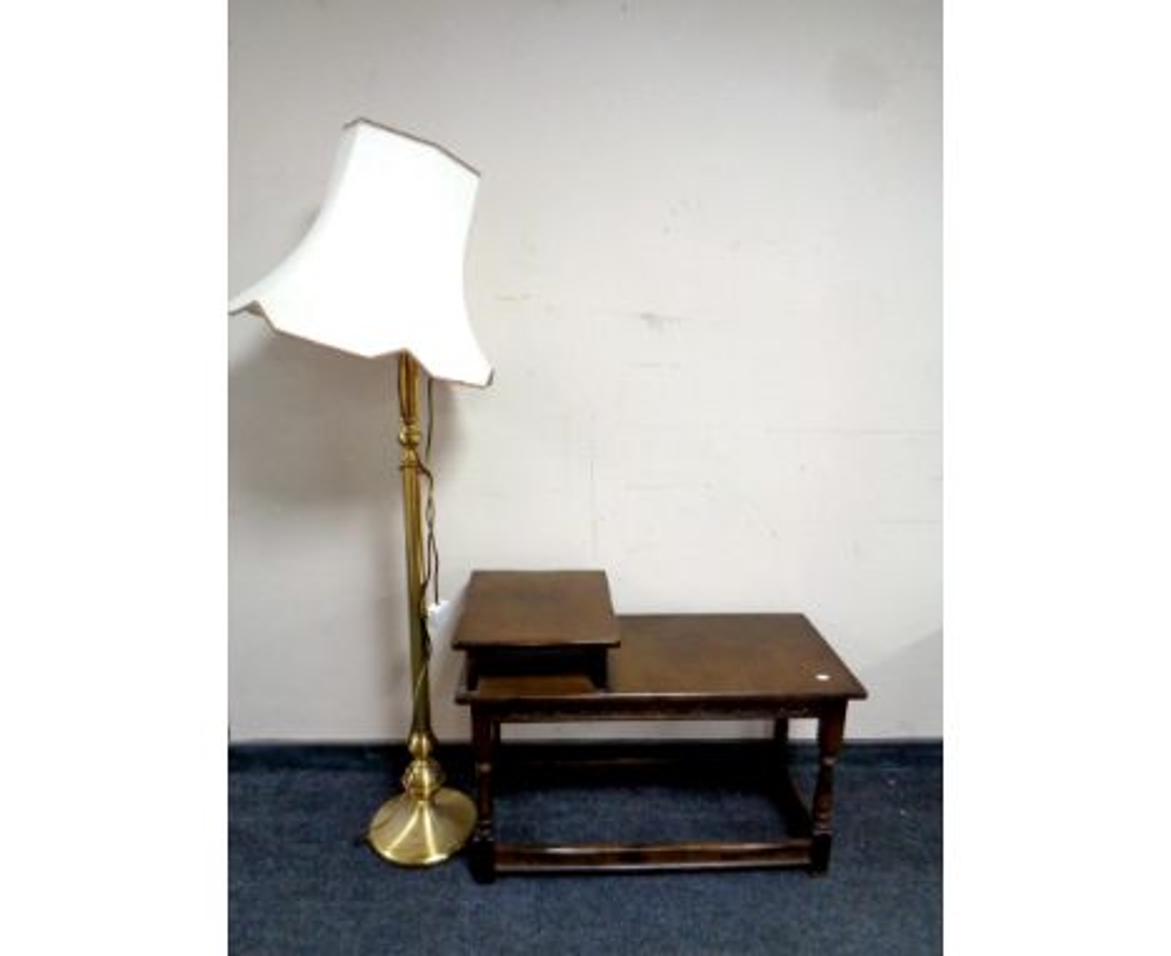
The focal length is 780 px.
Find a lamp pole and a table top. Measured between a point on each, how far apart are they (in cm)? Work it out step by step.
Lamp pole: at (424, 789), depth ≈ 183.6 cm
Table top: at (696, 664), depth ≈ 175.1 cm
Gap in the image plane ≈ 70.7 cm
Depth gap = 183.6 - 175.1 = 8.5 cm
Straight-line distance = sqrt(gap in the image plane^2 + depth gap^2) = sqrt(70.7^2 + 8.5^2) = 71.2 cm
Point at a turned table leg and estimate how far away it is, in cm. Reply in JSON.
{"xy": [484, 797], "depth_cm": 168.7}
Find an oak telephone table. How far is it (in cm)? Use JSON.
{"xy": [664, 689], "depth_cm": 164.9}
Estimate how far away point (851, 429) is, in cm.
201.2
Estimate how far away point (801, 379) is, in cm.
198.4
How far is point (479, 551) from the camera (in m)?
2.010
